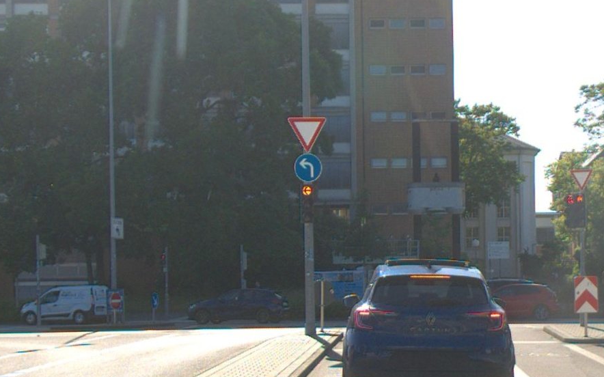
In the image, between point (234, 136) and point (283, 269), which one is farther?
point (283, 269)

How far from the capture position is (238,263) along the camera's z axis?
64.1 m

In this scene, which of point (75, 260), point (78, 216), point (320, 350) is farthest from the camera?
point (75, 260)

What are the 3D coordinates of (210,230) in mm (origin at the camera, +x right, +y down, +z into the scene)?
(-4976, 2244, 62012)

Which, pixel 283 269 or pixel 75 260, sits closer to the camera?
pixel 283 269

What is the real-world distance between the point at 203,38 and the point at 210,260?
13.0 m

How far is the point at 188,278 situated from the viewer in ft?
207

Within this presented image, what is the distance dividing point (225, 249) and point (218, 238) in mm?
1254

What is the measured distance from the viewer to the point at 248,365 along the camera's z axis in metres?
16.4

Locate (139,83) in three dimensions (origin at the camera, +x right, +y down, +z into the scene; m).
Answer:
(-8.67, -5.34, 61.86)

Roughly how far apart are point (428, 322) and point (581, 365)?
25.9ft

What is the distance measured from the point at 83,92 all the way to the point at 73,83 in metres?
2.58

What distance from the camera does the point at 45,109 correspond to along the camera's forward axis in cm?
6249

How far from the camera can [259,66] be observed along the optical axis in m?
63.6

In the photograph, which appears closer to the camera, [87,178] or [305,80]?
[87,178]

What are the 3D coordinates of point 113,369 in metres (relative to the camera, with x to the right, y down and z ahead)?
(-2.99, 2.77, 17.95)

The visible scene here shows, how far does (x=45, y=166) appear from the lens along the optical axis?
6160 cm

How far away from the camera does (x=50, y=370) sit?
60.6 ft

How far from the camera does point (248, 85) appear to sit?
63.2m

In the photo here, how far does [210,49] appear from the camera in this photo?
2510 inches

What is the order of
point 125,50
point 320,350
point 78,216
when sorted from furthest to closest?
point 125,50
point 78,216
point 320,350

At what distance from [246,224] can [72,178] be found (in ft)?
33.2

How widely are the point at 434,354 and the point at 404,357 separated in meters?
0.32
